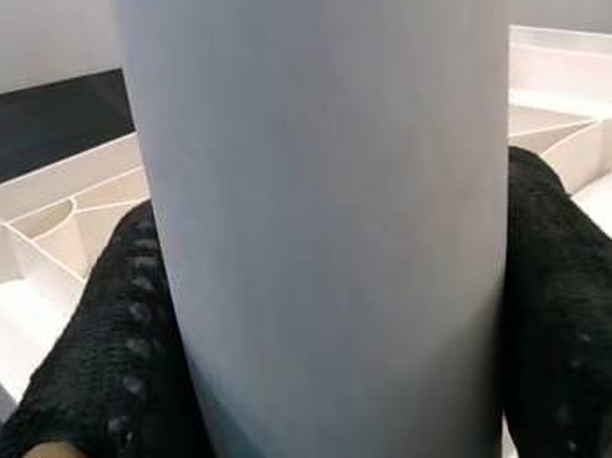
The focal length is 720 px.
Comparing the surface at [4, 333] and the surface at [261, 340], the more distant object is the surface at [4, 333].
The distance between the camera and the surface at [344, 81] comes out to 54 millimetres.
The camera is separated from the surface at [117, 379] by 59 millimetres.
In this image, the depth of the surface at [531, 370] is roughly 67 millimetres.
